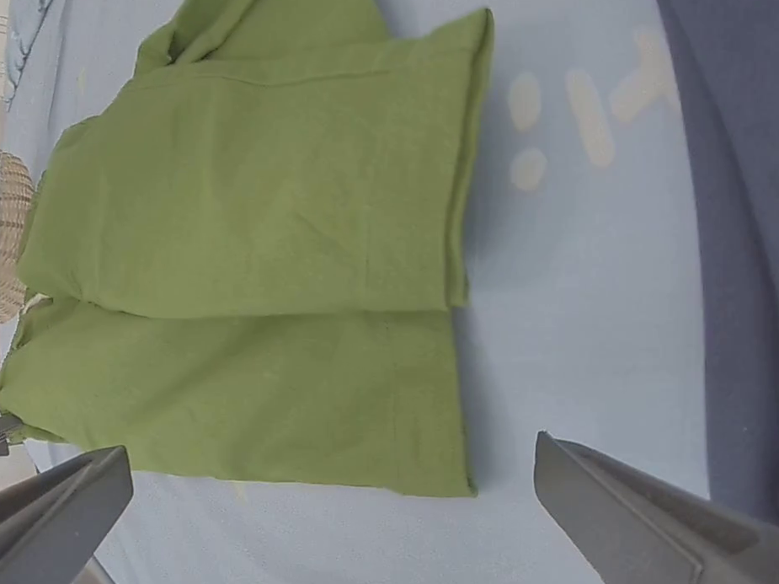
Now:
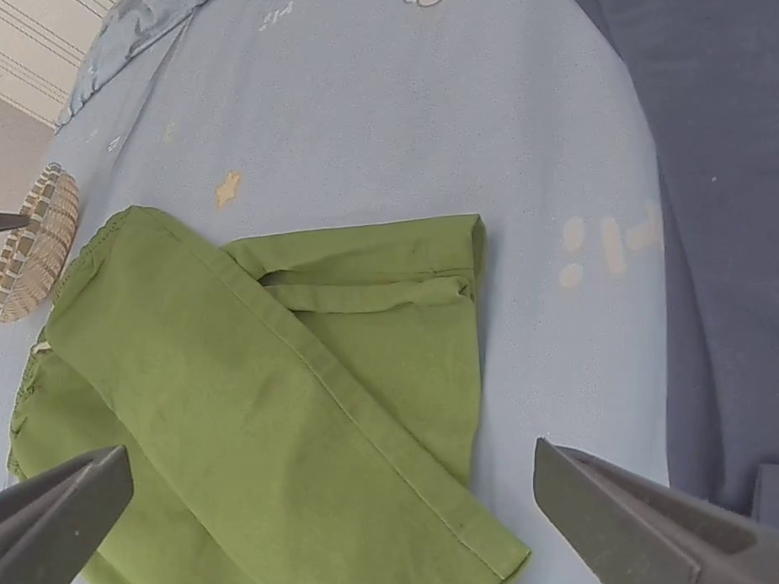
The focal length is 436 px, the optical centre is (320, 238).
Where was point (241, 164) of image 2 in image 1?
hidden
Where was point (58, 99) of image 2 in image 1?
[0, 73]
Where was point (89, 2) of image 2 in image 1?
out of view
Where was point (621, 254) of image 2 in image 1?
[610, 122]
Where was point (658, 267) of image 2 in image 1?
[675, 136]
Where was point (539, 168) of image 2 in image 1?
[463, 6]
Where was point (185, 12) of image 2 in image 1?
out of view
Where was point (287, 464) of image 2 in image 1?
[234, 458]
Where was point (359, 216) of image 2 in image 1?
hidden
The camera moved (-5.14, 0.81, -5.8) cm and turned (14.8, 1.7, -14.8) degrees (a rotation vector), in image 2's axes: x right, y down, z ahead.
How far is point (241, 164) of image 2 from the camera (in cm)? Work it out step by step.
Match in image 1: hidden, so can't triangulate
Depth by eye ~ 37.9 cm
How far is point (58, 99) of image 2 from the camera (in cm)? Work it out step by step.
Match in image 1: (0, 73)
Lens distortion: too large to triangulate
Depth by eye ~ 203.8 cm
